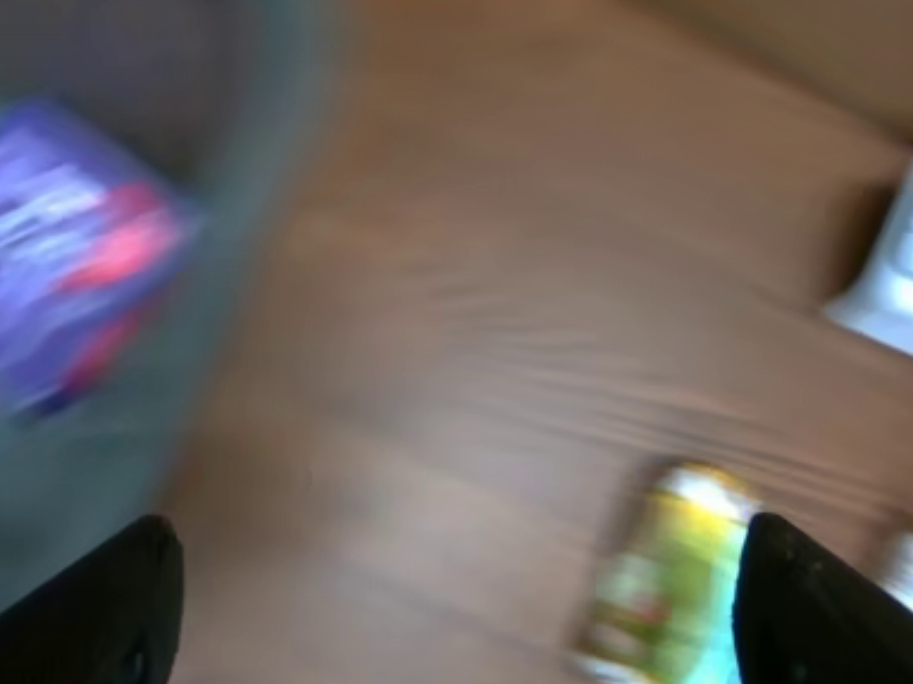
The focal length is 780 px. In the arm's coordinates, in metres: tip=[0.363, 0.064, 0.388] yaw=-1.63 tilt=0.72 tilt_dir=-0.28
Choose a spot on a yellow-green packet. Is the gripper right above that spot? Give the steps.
Yellow-green packet: at (659, 623)
Going straight down, the gripper lands at: (322, 488)
Gap right in the image: about 0.210 m
Gap up in the image: about -0.080 m
Image right, in the arm's axes = (cos(yaw), sin(yaw)) = (cos(-1.63), sin(-1.63)) = (-0.059, -0.998)
Image up, in the arm's axes = (-sin(yaw), cos(yaw)) = (0.998, -0.059)
Move = gap right * image right + gap up * image up = 0.210 * (-0.059, -0.998) + (-0.080) * (0.998, -0.059) = (-0.092, -0.205) m
Target = tip + move = (0.363, 0.064) + (-0.092, -0.205) = (0.271, -0.141) m
Distance to move = sqrt((-0.092)^2 + (-0.205)^2) = 0.225 m
Lined up (within 0.02 m)? 0.225 >= 0.02, so no
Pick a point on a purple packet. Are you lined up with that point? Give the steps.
Purple packet: at (10, 280)
Going straight down, the gripper lands at: (322, 488)
Gap right in the image: about -0.166 m
Gap up in the image: about 0.104 m
Image right, in the arm's axes = (cos(yaw), sin(yaw)) = (cos(-1.63), sin(-1.63)) = (-0.059, -0.998)
Image up, in the arm's axes = (-sin(yaw), cos(yaw)) = (0.998, -0.059)
Move = gap right * image right + gap up * image up = -0.166 * (-0.059, -0.998) + 0.104 * (0.998, -0.059) = (0.114, 0.160) m
Target = tip + move = (0.363, 0.064) + (0.114, 0.160) = (0.477, 0.224) m
Distance to move = sqrt(0.114^2 + 0.160^2) = 0.196 m
Lined up (within 0.02 m)? 0.196 >= 0.02, so no
